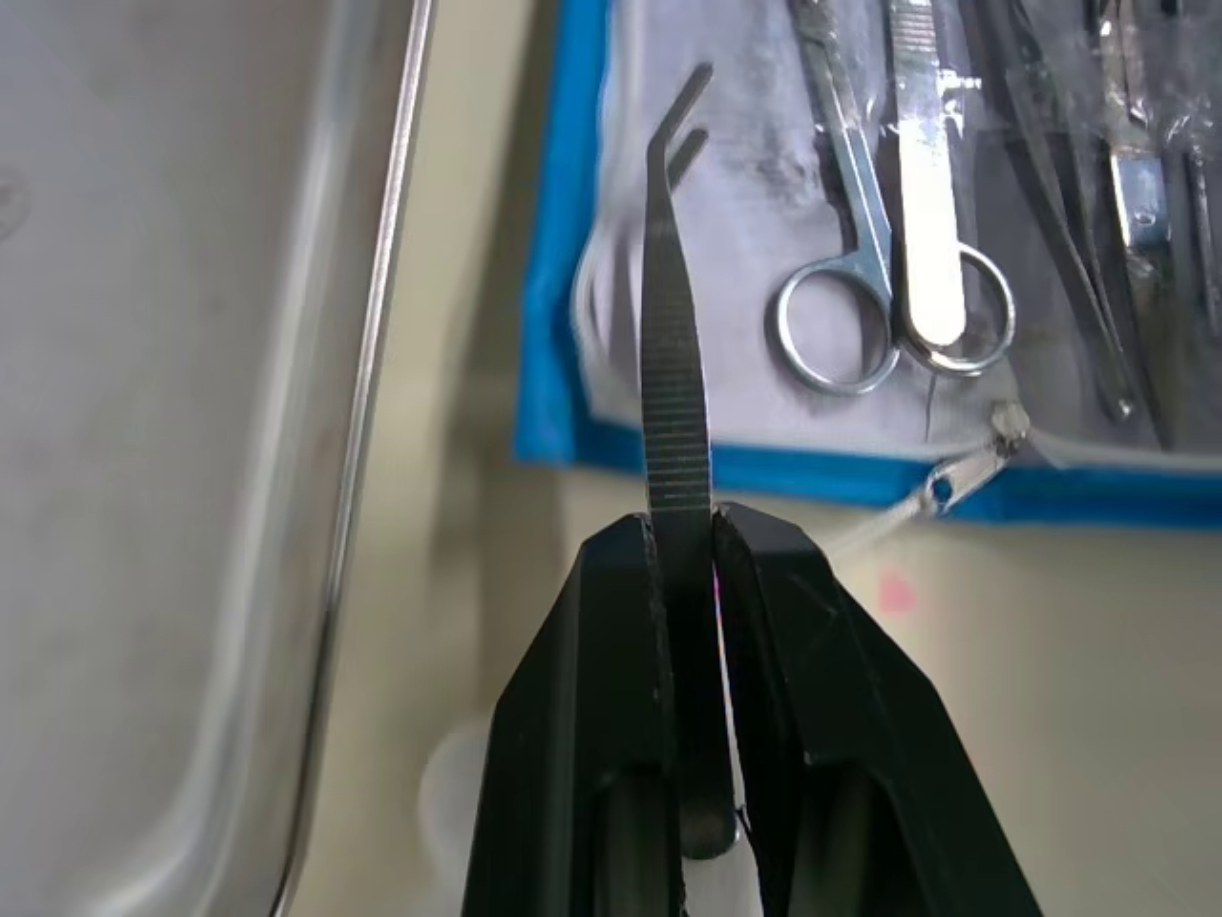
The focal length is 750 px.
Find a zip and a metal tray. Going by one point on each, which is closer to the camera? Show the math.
Zip: at (957, 478), depth ≈ 13.7 cm
Metal tray: at (205, 151), depth ≈ 16.4 cm
Depths: 13.7 < 16.4
Closer: zip
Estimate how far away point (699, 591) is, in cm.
9.2
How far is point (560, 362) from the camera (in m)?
0.134
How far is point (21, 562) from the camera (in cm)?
15.0
